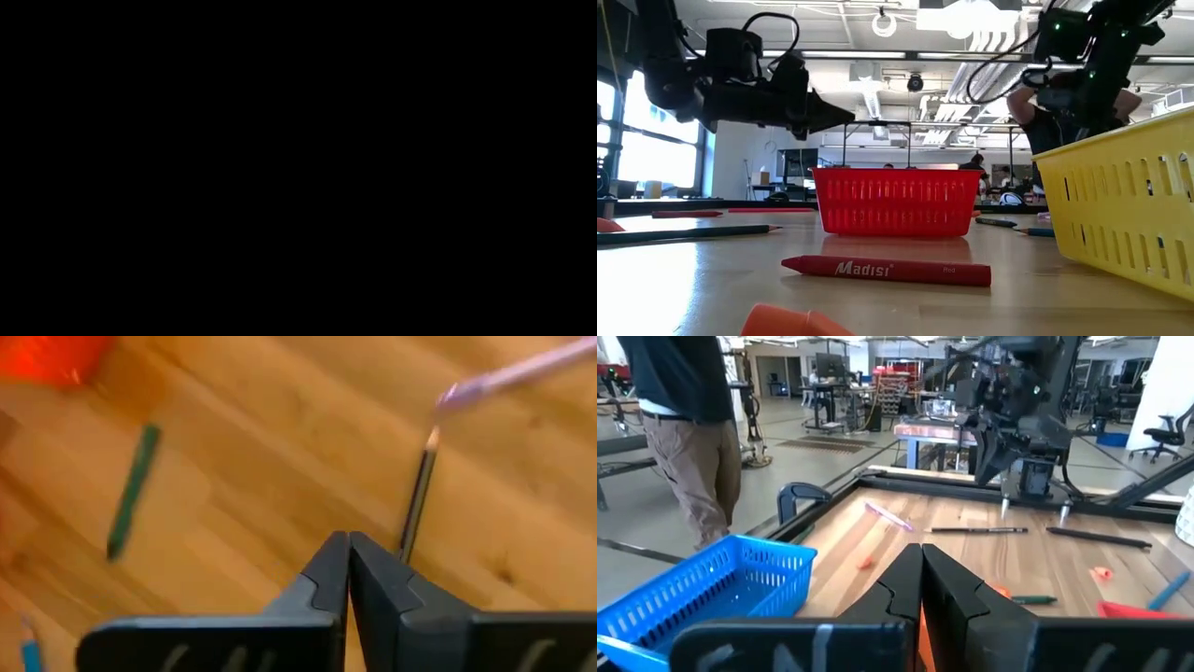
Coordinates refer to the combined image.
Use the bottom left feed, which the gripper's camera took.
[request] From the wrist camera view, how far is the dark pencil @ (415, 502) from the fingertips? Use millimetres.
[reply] about 93 millimetres
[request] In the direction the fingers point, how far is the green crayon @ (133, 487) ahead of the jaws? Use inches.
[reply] about 3.9 inches
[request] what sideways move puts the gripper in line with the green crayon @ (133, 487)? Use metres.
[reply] left 0.129 metres
